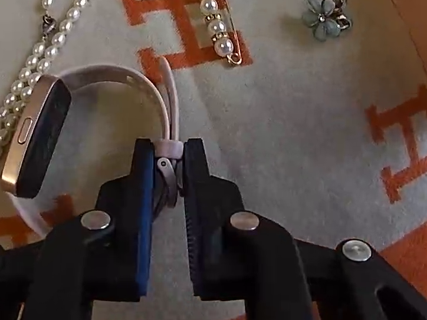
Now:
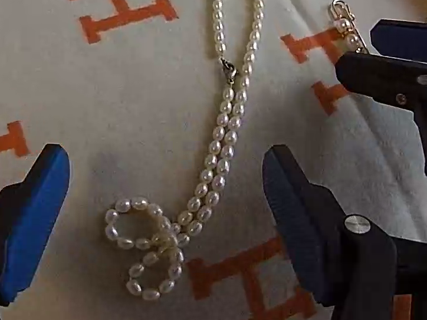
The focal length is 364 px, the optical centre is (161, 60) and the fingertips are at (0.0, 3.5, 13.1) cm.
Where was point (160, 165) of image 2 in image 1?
out of view
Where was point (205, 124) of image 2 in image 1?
[10, 77]
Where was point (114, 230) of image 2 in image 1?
out of view
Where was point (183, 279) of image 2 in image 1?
out of view
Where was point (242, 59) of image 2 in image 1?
[65, 14]
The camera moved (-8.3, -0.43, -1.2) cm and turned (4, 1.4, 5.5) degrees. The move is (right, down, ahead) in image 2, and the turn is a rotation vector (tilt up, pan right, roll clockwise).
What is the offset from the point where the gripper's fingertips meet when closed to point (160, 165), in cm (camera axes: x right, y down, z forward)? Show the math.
Same point in image 1: out of view, so can't triangulate
Depth ≈ 14.2 cm
Right of the camera = (x − centre x) × depth ÷ focal length = (160 − 161) × 14.2 ÷ 364 = 0.0 cm
Down from the camera = (y − centre y) × depth ÷ focal length = (165 − 60) × 14.2 ÷ 364 = 4.1 cm
From the fingertips = (right, down, depth) − fingertips = (0.0, 4.1, 14.2) − (0.0, 3.5, 13.1) = (0.0, 0.6, 1.1) cm
Would closing now pinch that exact spot? maybe
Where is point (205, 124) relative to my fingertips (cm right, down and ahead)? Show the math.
Same point in image 1: (10, 77)
Lens distortion: noticeable, but triangulation still works here
Corrected for the turn = (10, 77) rotated by (-4, -1.4, -5.5) degrees = (2, 118)
Disparity in x = 2 − 205 = -203 px
Pixels from centre = 2 − 161 = -159 px
Depth = (focal length × move right − pixels from centre × move ahead) ÷ disparity = (364 × (-8.3) − (-159) × (-1.2)) ÷ (-203) = (-3021.2 − 190.8) ÷ (-203) = -3212 ÷ (-203) = 15.8 cm
Right of the camera ≈ 2.0 cm
Down from the camera ≈ 2.9 cm
From the fingertips = (right, down, depth) − fingertips = (2.0, 2.9, 15.8) − (0.0, 3.5, 13.1) = (2.0, -0.6, 2.7) cm
Would closing now pinch that exact spot? no
